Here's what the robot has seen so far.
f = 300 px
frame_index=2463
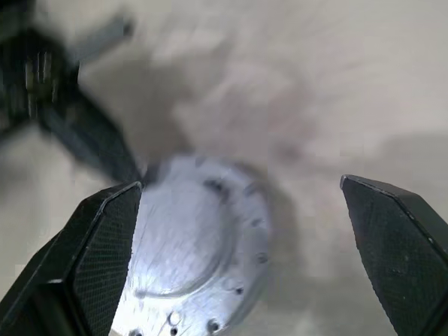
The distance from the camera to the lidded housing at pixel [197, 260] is 14 cm.
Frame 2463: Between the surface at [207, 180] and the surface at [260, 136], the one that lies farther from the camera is the surface at [260, 136].
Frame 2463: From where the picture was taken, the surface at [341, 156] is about 18 cm away.
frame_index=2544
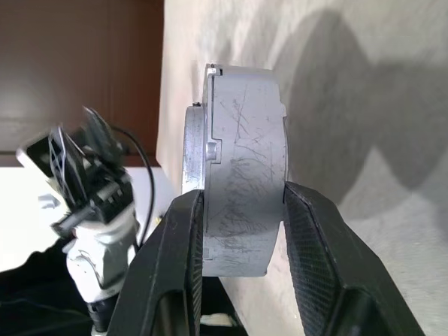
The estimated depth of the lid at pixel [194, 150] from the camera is 11 cm.
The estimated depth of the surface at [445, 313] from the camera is 10 cm.
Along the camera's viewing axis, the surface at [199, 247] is 8 cm out.
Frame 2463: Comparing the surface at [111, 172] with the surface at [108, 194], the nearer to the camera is the surface at [108, 194].
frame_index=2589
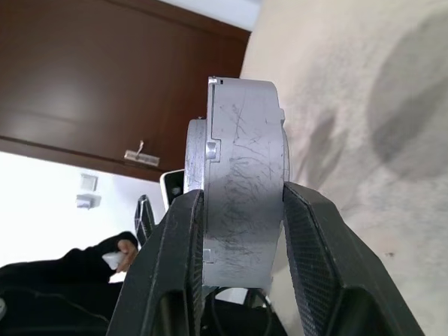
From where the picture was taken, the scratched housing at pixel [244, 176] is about 10 cm away.
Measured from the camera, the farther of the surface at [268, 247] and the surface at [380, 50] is the surface at [380, 50].
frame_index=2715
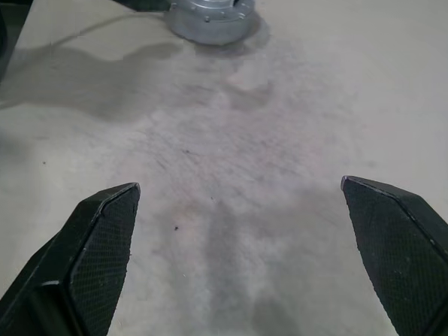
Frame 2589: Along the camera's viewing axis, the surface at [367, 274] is 6 cm out.
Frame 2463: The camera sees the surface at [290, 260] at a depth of 16 cm.
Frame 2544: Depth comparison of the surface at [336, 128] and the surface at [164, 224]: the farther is the surface at [336, 128].
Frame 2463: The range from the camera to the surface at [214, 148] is 20 cm.
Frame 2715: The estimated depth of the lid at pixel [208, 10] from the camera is 26 cm.
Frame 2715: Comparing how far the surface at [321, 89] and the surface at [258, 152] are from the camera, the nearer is the surface at [258, 152].
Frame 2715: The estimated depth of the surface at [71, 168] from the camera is 20 cm.
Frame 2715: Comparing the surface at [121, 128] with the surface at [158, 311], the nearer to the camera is the surface at [158, 311].
